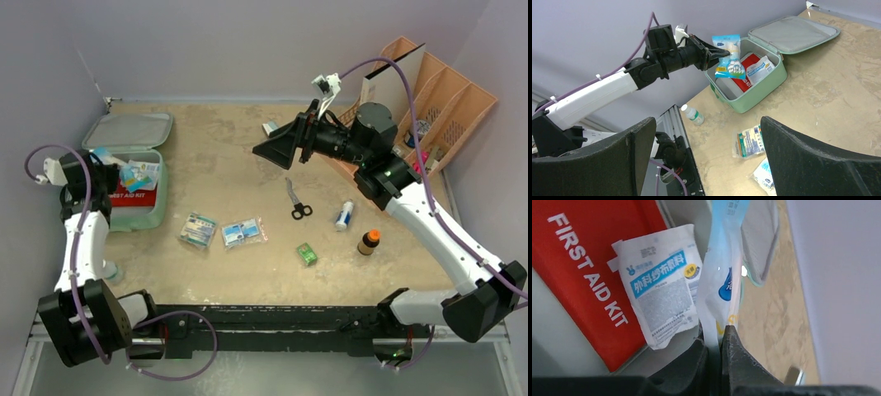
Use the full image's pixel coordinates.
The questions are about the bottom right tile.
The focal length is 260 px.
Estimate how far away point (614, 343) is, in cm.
25.4
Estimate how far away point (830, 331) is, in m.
0.663
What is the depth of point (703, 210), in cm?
26.7
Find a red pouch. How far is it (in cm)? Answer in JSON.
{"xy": [578, 249], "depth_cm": 22.2}
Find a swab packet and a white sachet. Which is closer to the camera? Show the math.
Swab packet: pixel (723, 255), depth ≈ 12.2 cm
White sachet: pixel (659, 288), depth ≈ 26.5 cm
Comparison: 12.2 < 26.5
Closer: swab packet
